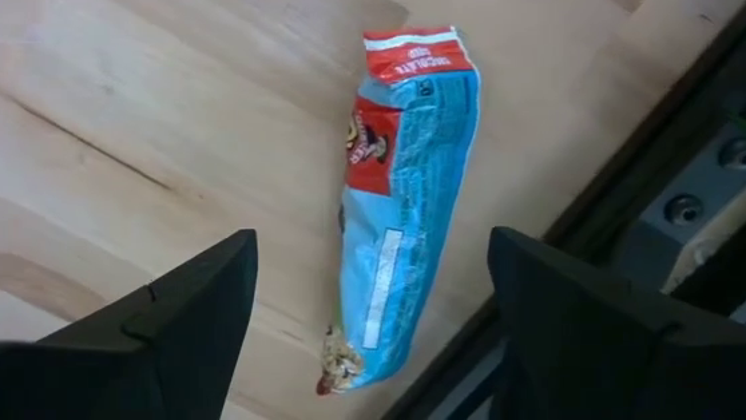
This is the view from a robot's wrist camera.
Do you know how wide the slim blue-and-red wrapped granola bar is? (Unit: centimeters)
=> about 3.5 cm
What's the overall length of the slim blue-and-red wrapped granola bar? (Unit: centimeters)
=> about 12.0 cm
i need the depth for the slim blue-and-red wrapped granola bar
(Unit: centimeters)
=> about 12.9 cm
Between the slim blue-and-red wrapped granola bar near (401, 199) and the wooden table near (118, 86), what's the distance? (Unit: centimeters)
=> about 10.1 cm
Give the depth of the wooden table relative to the camera. (Unit: centimeters)
=> about 14.5 cm
